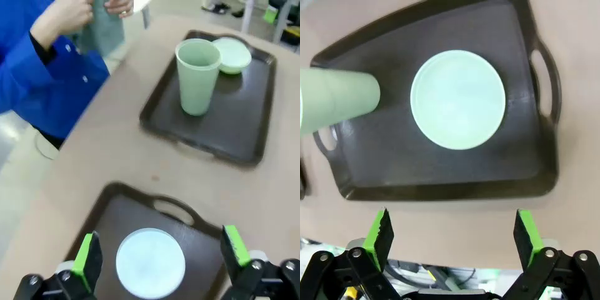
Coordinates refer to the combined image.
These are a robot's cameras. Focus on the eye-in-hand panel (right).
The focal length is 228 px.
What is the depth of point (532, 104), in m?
0.280
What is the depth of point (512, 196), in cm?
29.6
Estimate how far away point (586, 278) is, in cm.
7.5
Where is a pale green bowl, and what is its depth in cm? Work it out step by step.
Position in the image: (457, 99)
Opposite edges: (458, 50), (458, 149)
Apparent size = 149 - 50 = 99 px
True size ≈ 11.6 cm
Depth = focal length × true size / apparent size = 228 × 11.6 / 99 = 26.7 cm
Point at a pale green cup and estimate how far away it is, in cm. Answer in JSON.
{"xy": [323, 103], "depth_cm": 22.9}
